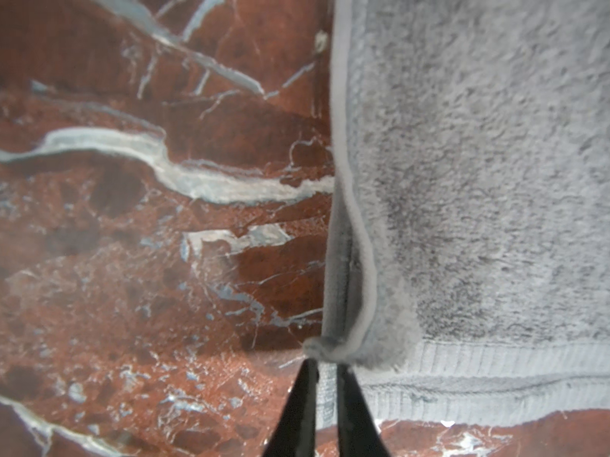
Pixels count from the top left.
(1) Range to pixel x=107, y=345? In inches, please. No need to be exact. Leave out the unit.
Solution: 4
(2) Range to pixel x=231, y=59? In inches, please. No need to be exact. Leave out the unit.
Solution: 3
(3) Range to the grey towel at x=516, y=178? In inches, please. No need to be exact. Leave out the unit.
Solution: 3
